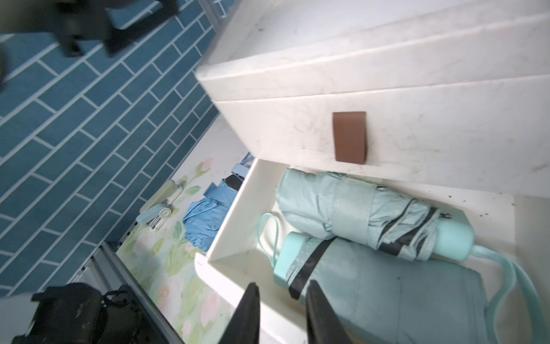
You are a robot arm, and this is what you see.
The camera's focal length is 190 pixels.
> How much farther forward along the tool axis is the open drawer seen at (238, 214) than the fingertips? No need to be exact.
11 cm
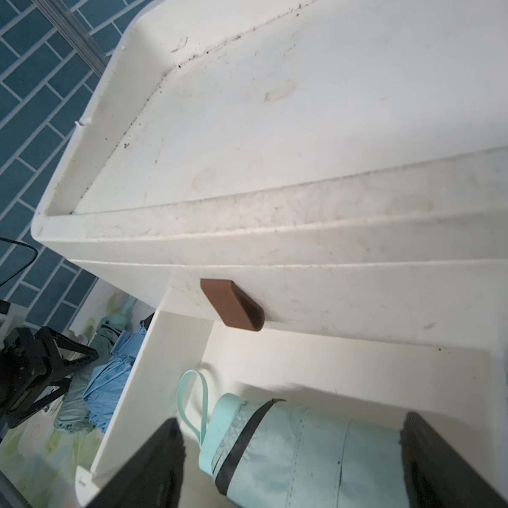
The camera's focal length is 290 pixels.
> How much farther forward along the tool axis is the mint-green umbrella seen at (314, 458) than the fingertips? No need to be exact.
4 cm
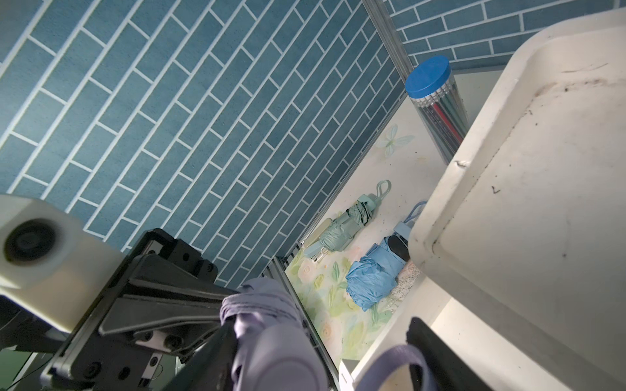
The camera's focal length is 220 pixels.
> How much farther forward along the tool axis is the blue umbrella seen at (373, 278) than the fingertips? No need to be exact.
26 cm
